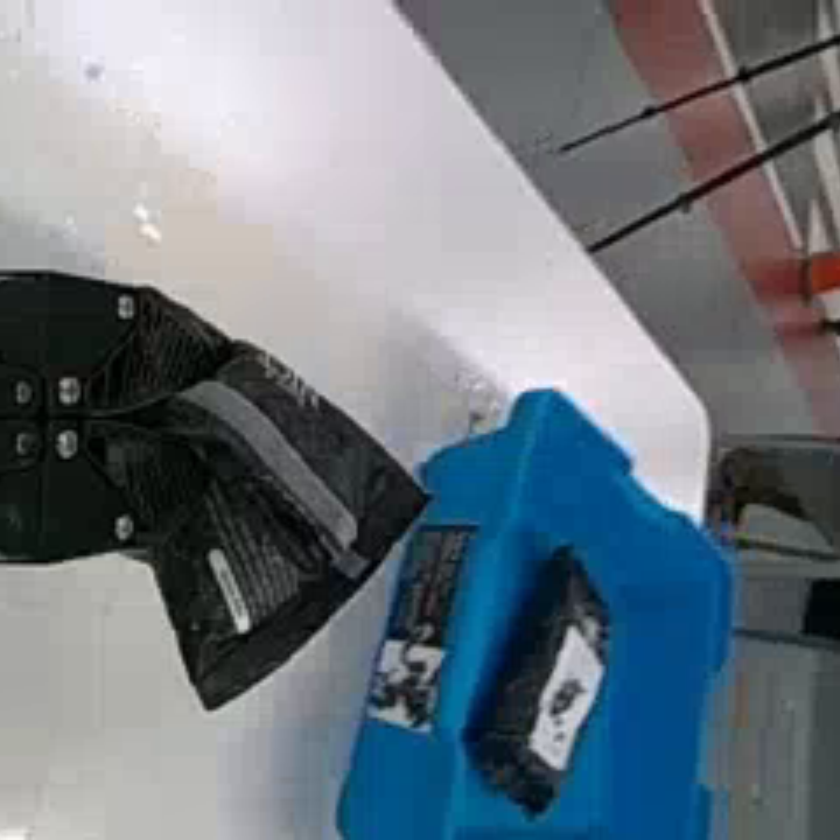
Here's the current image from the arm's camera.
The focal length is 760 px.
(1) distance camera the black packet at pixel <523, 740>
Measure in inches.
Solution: 15.5 in
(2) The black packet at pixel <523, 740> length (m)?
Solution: 0.128 m
